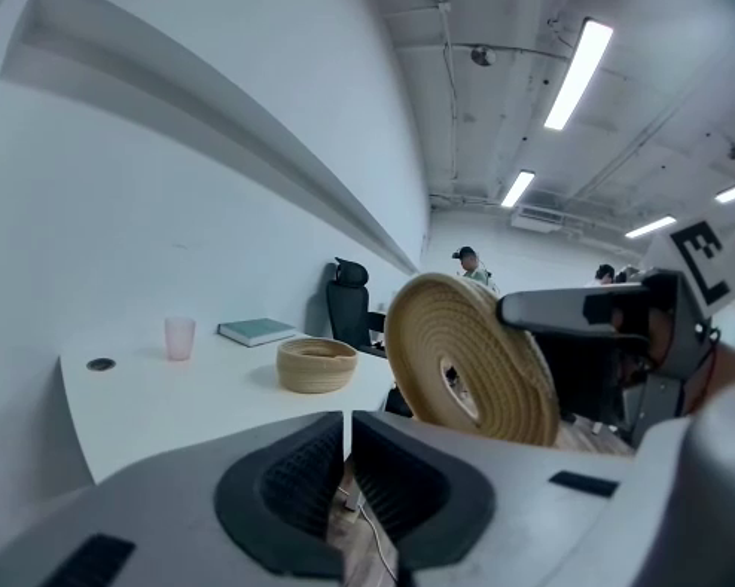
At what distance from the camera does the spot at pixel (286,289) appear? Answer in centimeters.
104.5 cm
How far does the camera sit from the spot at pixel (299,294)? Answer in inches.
45.8 in
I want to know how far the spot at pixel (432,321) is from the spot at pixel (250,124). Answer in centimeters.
83.4 cm
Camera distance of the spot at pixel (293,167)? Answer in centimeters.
89.4 cm
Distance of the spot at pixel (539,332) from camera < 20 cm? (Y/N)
Y
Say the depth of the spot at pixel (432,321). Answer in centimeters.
21.5 cm
